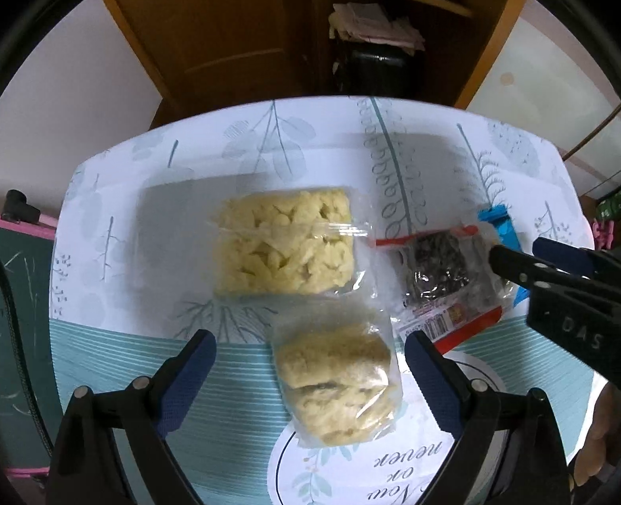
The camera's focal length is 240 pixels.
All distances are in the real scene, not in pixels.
The distance separating the spot at (177, 265) and the spot at (443, 417) is roughly 176 millimeters.
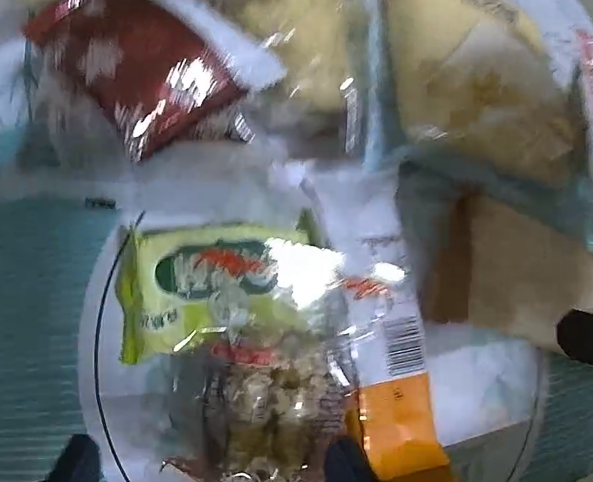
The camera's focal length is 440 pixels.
The distance separating the spot at (179, 458) and the spot at (543, 254) is roughly 168 millimeters.
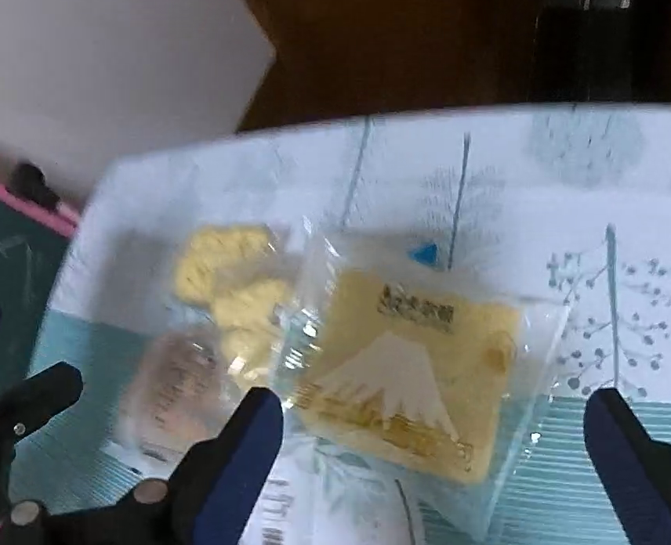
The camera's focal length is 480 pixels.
The distance separating the spot at (154, 251) and the spot at (401, 296) is roughly 284 millimeters.
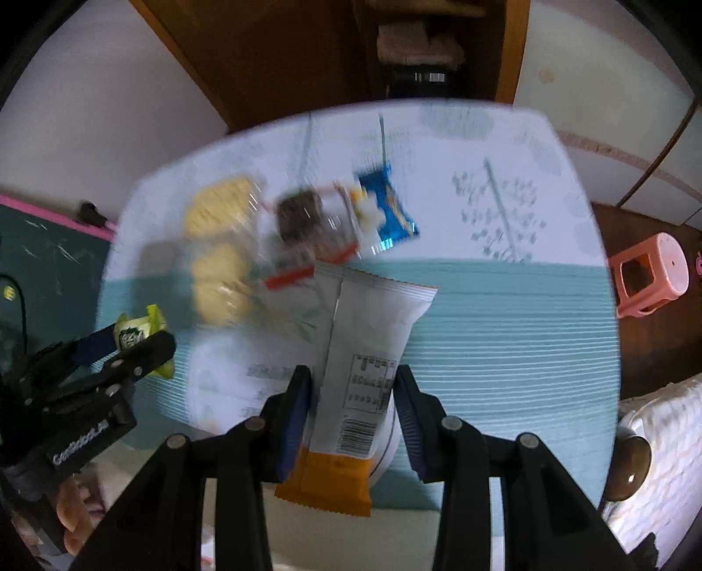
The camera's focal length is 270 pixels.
The distance separating the spot at (531, 461) and the spot at (499, 350) is roughly 129 millimeters.
